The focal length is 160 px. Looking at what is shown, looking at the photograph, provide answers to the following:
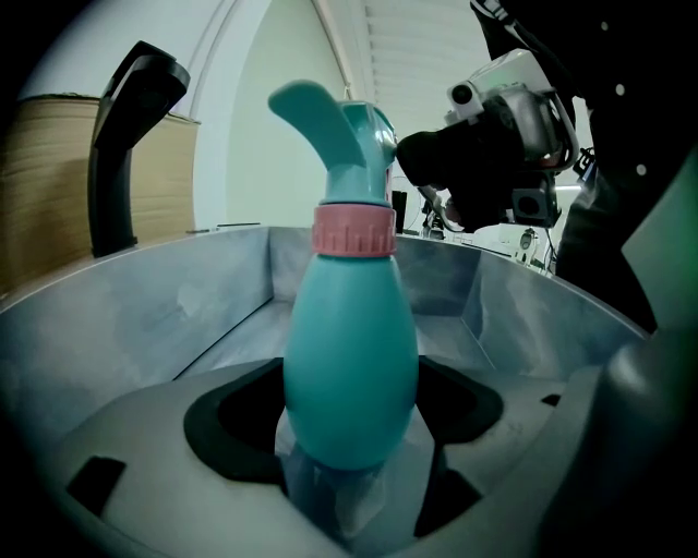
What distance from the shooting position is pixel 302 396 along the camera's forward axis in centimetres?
7.3

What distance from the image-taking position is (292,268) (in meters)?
0.27

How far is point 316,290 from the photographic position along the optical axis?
0.07 meters

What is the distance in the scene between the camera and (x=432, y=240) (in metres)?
0.23

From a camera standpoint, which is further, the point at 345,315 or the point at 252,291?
the point at 252,291

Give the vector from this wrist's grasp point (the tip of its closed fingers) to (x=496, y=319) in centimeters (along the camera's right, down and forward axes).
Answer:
(18.4, 0.2, 5.8)

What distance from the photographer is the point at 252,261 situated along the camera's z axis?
0.735 feet

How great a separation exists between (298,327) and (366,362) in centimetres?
3.6

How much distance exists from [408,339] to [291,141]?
3.673 ft

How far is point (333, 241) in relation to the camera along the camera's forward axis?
0.07m

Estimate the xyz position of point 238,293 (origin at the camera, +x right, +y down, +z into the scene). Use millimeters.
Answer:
(-152, 22, 201)

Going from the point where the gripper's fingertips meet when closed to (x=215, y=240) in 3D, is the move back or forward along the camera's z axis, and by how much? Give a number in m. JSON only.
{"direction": "forward", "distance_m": 0.045}

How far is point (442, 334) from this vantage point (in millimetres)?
221

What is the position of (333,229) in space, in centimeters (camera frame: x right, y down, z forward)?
(-0.7, -2.1, 6.9)

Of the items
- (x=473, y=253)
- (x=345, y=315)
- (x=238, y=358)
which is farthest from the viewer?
(x=473, y=253)

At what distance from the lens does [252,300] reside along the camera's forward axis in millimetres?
232

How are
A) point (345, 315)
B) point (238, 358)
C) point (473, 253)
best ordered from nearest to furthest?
point (345, 315)
point (238, 358)
point (473, 253)

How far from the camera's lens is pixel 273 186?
2.379 ft

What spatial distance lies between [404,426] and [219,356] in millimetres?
197

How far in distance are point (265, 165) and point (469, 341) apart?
3.095 feet

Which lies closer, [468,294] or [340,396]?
[340,396]

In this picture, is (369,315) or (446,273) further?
(446,273)

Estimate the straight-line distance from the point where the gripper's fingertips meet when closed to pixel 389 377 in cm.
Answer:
4.1

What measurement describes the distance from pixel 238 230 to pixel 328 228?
0.18 m

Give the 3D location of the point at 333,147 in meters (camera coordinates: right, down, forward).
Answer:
(-0.007, -0.058, 0.062)

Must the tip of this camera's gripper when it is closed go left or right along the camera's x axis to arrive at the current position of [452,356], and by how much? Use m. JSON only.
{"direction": "right", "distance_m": 0.123}

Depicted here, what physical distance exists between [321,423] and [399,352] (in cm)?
5.9
